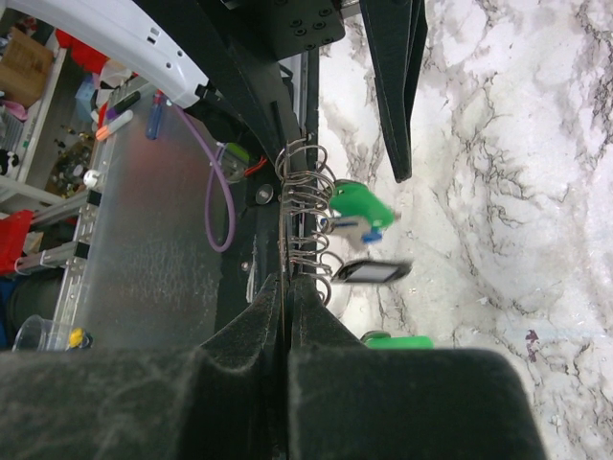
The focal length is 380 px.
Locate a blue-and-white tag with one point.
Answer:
(351, 228)

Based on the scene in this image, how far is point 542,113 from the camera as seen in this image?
0.353m

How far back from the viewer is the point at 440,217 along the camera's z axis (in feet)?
1.240

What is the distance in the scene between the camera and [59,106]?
6.979ft

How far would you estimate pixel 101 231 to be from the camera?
75.4 cm

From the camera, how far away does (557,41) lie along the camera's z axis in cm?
36.6

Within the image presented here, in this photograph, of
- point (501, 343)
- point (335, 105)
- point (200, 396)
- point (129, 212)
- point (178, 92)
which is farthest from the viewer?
point (129, 212)

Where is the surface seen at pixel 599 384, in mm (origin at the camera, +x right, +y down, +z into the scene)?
(212, 111, 272)

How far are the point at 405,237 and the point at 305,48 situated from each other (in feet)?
0.800

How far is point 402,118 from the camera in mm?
155

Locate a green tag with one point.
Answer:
[361,203]

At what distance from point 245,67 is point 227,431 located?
0.141 meters

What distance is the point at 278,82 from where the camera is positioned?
188 mm

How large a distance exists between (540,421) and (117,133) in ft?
3.012

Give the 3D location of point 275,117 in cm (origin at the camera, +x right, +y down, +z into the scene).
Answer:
(-1.6, -5.3, 17.4)

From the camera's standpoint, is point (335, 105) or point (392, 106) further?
point (335, 105)

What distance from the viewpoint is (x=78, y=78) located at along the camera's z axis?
7.268ft

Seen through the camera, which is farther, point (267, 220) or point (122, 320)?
point (122, 320)

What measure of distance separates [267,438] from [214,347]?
0.82 inches

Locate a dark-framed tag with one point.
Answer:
[374,272]
